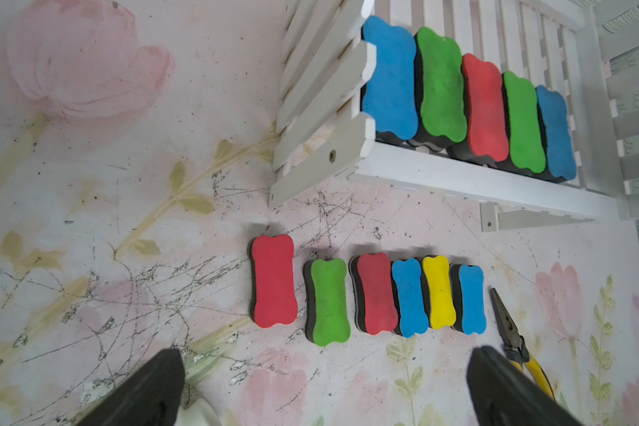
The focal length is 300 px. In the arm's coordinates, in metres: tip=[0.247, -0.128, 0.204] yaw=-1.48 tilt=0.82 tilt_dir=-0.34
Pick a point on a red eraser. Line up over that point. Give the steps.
Red eraser: pixel (270, 250)
Spot straight below the gripper: (238, 312)
Offset right in the image ≈ 0.019 m
Offset up in the image ≈ 0.048 m
Image right, in the arm's axes = (cos(yaw), sin(yaw)) = (cos(-1.48), sin(-1.48)) = (0.091, -0.996)
Image up, in the arm's axes = (-sin(yaw), cos(yaw)) = (0.996, 0.091)
Move = offset right × image right + offset up × image up = 0.019 × (0.091, -0.996) + 0.048 × (0.996, 0.091) = (0.050, -0.015) m
Goal = tip + move = (0.247, -0.128) + (0.050, -0.015) = (0.297, -0.143) m
Distance to move = √(0.050² + (-0.015)²) = 0.052 m
Lined up already (within 0.02 m)? 0.052 ≥ 0.02, so no
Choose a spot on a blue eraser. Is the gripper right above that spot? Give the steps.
Blue eraser: pixel (390, 89)
Spot straight below the gripper: (238, 312)
Offset right in the image ≈ 0.055 m
Offset up in the image ≈ 0.125 m
Image right, in the arm's axes = (cos(yaw), sin(yaw)) = (cos(-1.48), sin(-1.48)) = (0.091, -0.996)
Image up, in the arm's axes = (-sin(yaw), cos(yaw)) = (0.996, 0.091)
Move = offset right × image right + offset up × image up = 0.055 × (0.091, -0.996) + 0.125 × (0.996, 0.091) = (0.130, -0.043) m
Goal = tip + move = (0.247, -0.128) + (0.130, -0.043) = (0.377, -0.171) m
Distance to move = √(0.130² + (-0.043)²) = 0.137 m
Lined up (within 0.02 m)? 0.137 ≥ 0.02, so no
